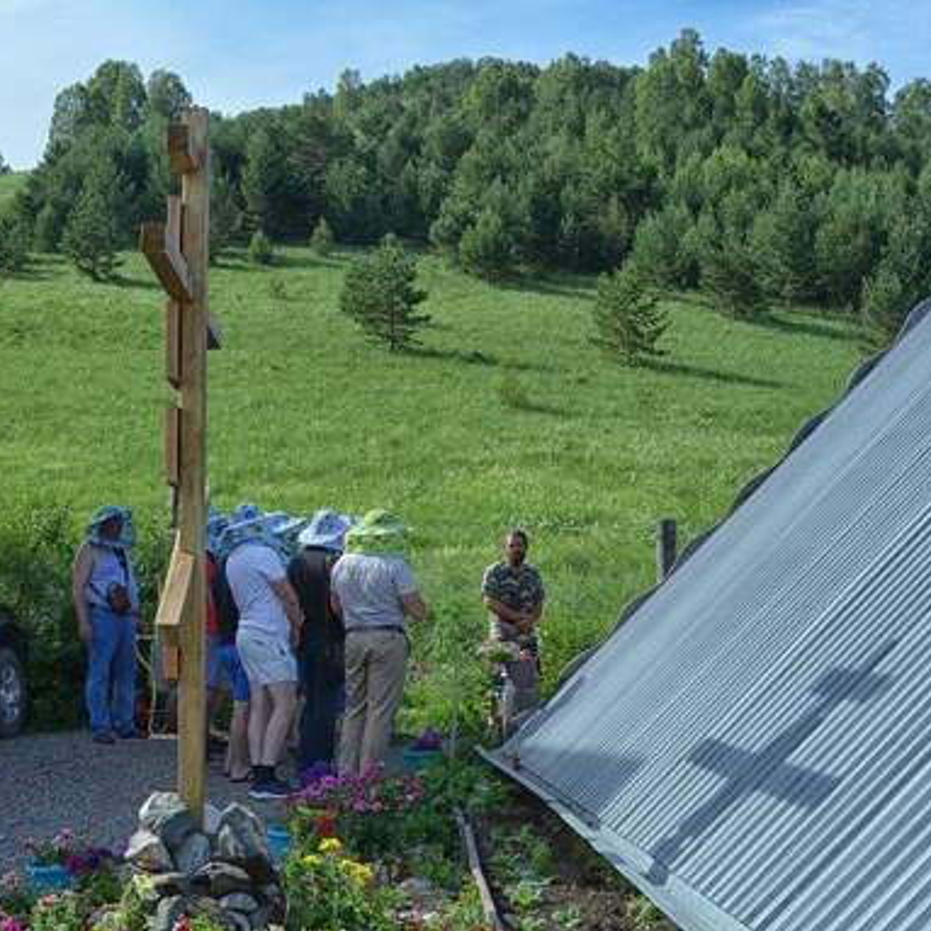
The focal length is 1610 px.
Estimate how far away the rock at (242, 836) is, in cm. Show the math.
Edge pixels: (240, 802), (240, 862)
Real span ≈ 24.6 cm
Span in pixels = 862 − 802 = 60 px
Depth = focal length × real span ÷ span in pixels = 1610 × 24.6 ÷ 60 = 660.1 cm
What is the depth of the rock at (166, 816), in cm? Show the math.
Edge pixels: (144, 799), (192, 833)
Real span ≈ 24.4 cm
Span in pixels = √((192 − 144)² + (833 − 799)²) = 59 px
Depth = focal length × real span ÷ span in pixels = 1610 × 24.4 ÷ 59 = 665.8 cm
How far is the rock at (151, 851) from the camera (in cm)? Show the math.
Edge pixels: (124, 855), (170, 855)
Real span ≈ 19.1 cm
Span in pixels = 170 − 124 = 46 px
Depth = focal length × real span ÷ span in pixels = 1610 × 19.1 ÷ 46 = 668.5 cm
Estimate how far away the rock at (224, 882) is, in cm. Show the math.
Edge pixels: (194, 884), (250, 874)
Real span ≈ 22.5 cm
Span in pixels = √((250 − 194)² + (884 − 874)²) = 57 px
Depth = focal length × real span ÷ span in pixels = 1610 × 22.5 ÷ 57 = 635.5 cm
